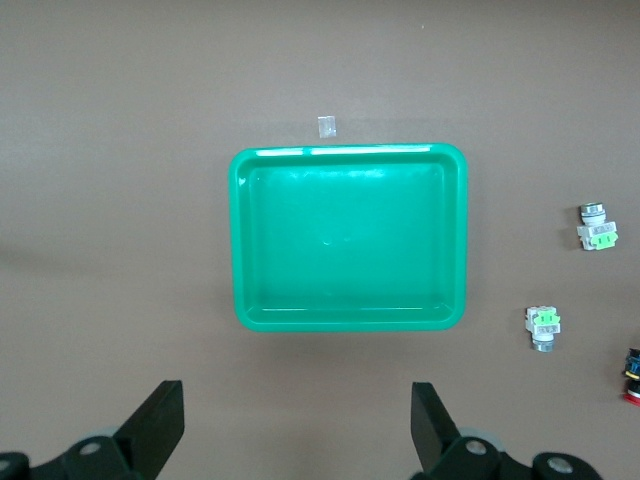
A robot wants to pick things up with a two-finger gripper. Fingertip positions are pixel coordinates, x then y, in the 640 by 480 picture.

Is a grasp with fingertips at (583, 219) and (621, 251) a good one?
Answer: No

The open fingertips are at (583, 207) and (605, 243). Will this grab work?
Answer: No

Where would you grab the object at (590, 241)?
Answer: [[573, 232], [616, 218]]

